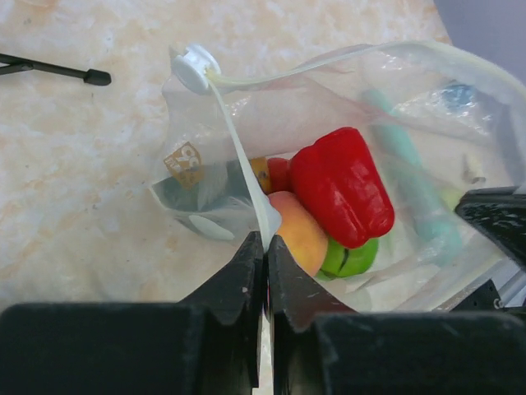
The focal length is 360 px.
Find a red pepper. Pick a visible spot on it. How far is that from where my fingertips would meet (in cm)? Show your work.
Where the fingertips would meet: pixel (263, 243), depth ≈ 14.9 cm
Red pepper: pixel (339, 189), depth ≈ 23.9 cm
Forward = object depth - fingertip depth = 23.9 - 14.9 = 9.0 cm
Right of the fingertips ≈ 5.0 cm
Down from the fingertips ≈ -2.5 cm
Distance = √(forward² + right² + down²) = √(9.0² + 5.0² + (-2.5)²) = 10.6 cm
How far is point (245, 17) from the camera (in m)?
0.402
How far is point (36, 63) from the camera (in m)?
0.274
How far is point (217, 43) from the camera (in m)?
0.382
